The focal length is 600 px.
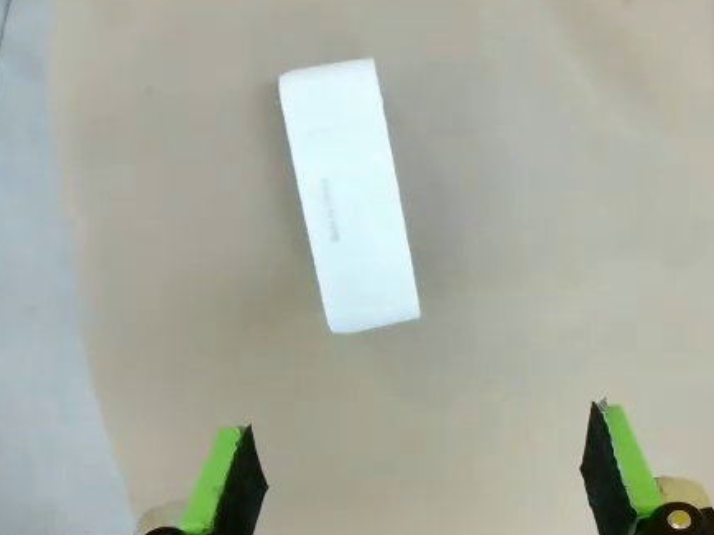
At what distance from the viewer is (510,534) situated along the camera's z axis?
399mm

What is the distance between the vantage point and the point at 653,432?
1.241 ft

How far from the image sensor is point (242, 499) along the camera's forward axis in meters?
0.12

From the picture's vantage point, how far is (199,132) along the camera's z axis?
0.35 metres

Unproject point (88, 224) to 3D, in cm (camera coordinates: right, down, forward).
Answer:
(-17.7, -2.7, 36.5)

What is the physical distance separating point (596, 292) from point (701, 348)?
0.313 ft

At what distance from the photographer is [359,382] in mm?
379

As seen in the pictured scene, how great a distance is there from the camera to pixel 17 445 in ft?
4.08

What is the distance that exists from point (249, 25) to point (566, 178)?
21.4cm

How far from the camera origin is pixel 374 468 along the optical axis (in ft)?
1.28

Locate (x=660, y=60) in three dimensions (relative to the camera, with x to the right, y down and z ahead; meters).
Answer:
(0.191, -0.130, 0.327)

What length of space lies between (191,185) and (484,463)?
0.27 meters

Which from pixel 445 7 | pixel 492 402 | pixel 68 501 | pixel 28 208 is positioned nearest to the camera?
pixel 445 7

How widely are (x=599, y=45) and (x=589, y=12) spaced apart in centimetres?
2.1

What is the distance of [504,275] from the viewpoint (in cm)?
36.1

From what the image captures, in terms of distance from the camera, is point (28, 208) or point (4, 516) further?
point (4, 516)

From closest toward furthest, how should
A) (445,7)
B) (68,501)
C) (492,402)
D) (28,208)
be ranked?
1. (445,7)
2. (492,402)
3. (28,208)
4. (68,501)

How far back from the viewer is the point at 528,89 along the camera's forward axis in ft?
1.10

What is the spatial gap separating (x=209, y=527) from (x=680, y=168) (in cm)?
35.3

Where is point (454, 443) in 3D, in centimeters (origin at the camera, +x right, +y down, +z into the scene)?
(6.5, 11.8, 38.5)

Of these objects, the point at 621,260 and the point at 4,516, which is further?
the point at 4,516

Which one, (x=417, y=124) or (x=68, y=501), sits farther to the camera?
(x=68, y=501)

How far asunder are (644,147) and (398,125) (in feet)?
0.51
